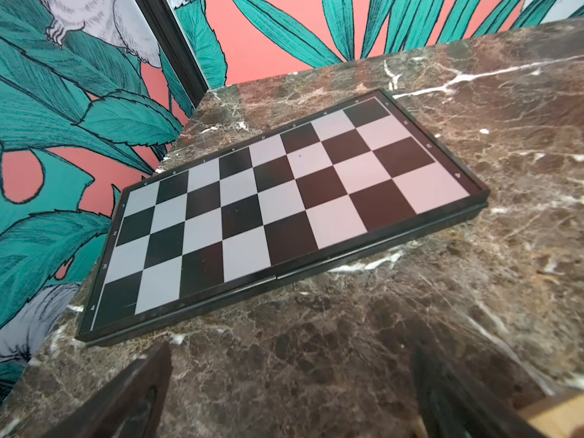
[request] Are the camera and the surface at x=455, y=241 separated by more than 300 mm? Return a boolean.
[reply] False
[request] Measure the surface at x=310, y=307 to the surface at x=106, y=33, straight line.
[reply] 399 mm
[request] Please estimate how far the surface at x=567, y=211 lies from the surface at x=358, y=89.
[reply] 231 mm
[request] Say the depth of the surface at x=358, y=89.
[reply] 309 mm
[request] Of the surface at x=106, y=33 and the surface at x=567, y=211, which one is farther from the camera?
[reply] The surface at x=106, y=33
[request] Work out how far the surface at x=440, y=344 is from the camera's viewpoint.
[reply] 136 mm
